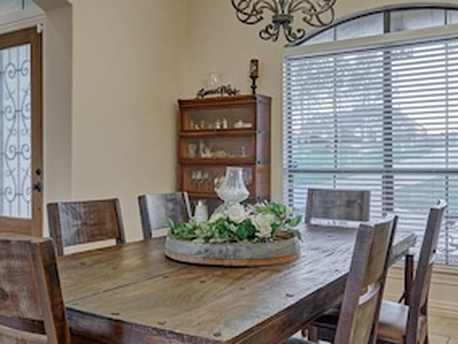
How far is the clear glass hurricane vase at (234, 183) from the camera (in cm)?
241.0
